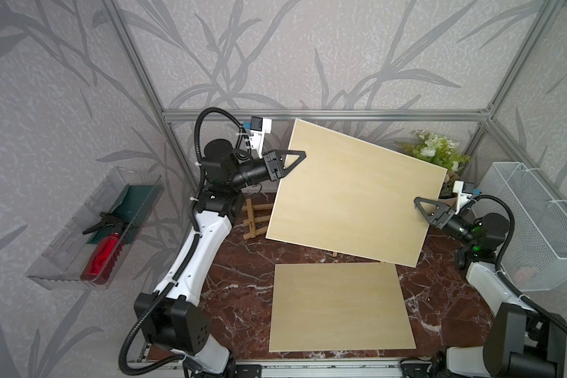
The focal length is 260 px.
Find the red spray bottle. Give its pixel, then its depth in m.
(98, 266), 0.570 m
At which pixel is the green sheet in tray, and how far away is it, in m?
(138, 205), 0.687 m
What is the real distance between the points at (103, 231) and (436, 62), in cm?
108.7
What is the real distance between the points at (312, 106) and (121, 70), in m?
0.599
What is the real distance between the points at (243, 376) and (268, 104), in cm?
88.3
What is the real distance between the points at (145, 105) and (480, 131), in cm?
121.5
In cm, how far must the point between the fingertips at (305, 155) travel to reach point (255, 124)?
13.4
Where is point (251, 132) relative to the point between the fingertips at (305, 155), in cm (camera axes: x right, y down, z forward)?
-12.0, -4.1, -4.8
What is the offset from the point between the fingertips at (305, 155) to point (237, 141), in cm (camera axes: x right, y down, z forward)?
-15.4, -2.3, -4.0
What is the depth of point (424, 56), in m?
0.838
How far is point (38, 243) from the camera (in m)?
0.550
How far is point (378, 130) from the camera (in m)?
1.034
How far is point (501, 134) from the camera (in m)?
0.893
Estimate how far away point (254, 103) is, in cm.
94.9
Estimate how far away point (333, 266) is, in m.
0.993
